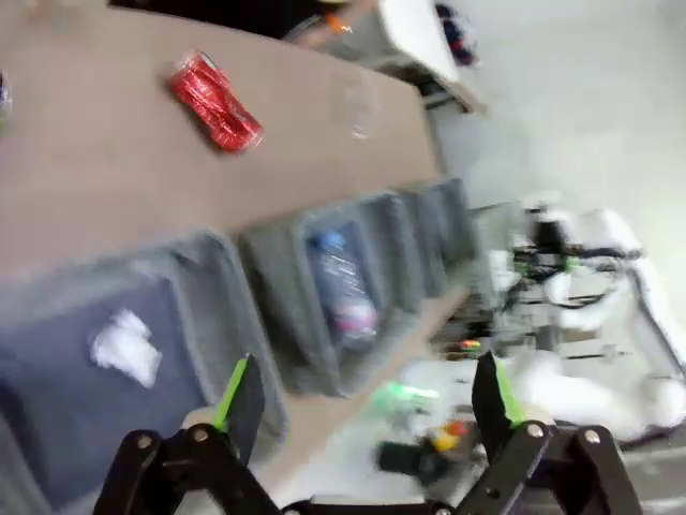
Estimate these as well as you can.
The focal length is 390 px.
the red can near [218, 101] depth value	40 centimetres
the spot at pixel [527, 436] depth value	9 centimetres
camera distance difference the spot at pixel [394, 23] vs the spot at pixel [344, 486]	27 centimetres
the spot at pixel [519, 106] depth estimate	310 centimetres
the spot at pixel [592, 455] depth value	8 centimetres
